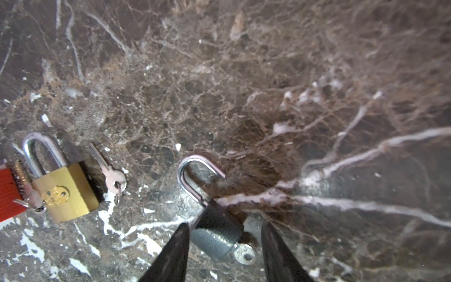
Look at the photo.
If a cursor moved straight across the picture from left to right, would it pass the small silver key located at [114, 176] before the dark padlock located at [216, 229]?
yes
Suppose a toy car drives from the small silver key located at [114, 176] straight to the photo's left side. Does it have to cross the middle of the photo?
no
